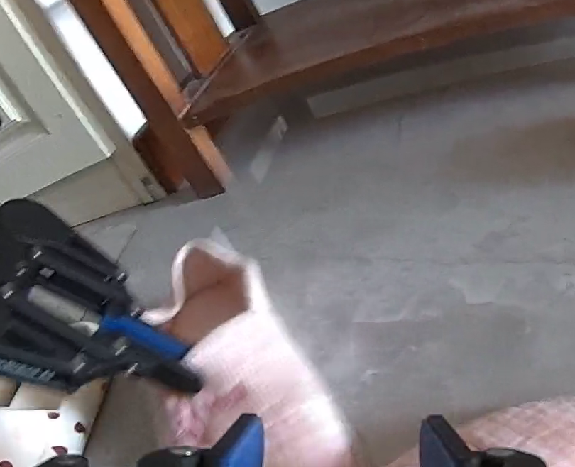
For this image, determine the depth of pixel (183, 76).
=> Roughly 0.626 m.
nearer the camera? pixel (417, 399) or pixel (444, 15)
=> The closer one is pixel (417, 399).
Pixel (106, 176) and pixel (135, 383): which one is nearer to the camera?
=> Looks like pixel (135, 383).
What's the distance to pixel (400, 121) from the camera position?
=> It's about 0.558 m away.
